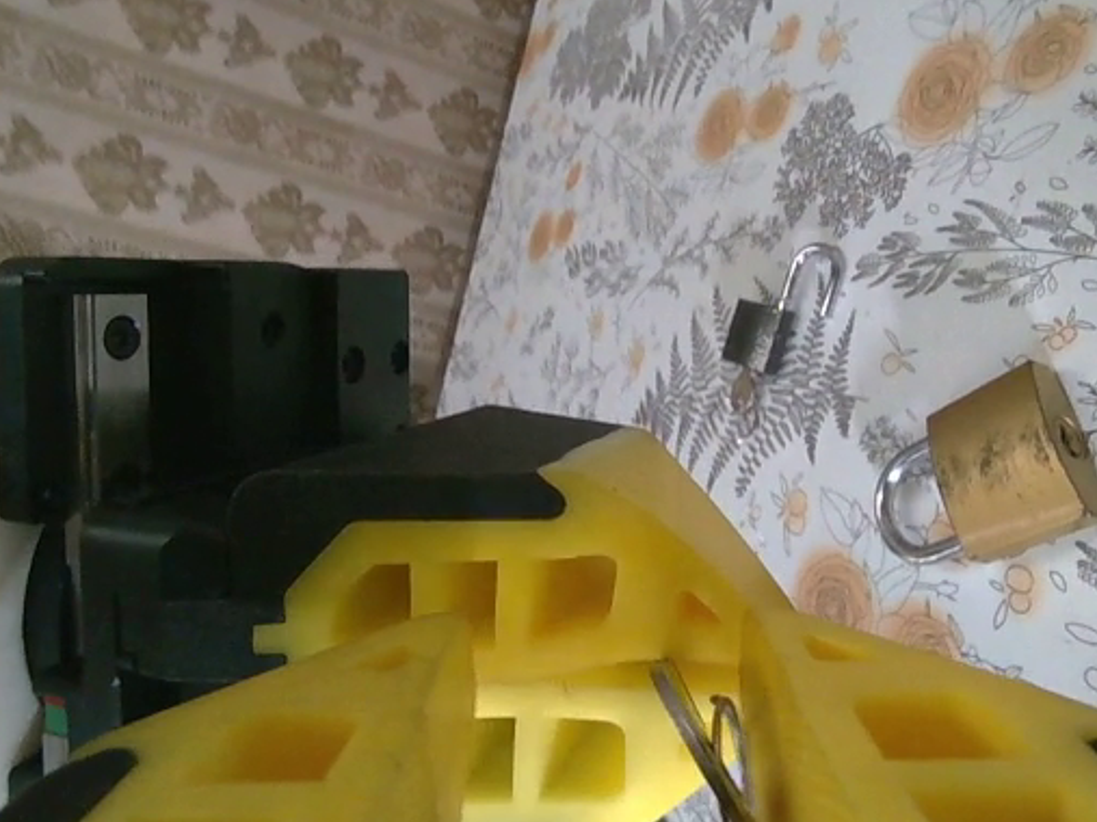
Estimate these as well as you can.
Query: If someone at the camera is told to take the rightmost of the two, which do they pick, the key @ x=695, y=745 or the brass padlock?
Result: The brass padlock
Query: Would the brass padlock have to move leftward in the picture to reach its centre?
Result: Yes
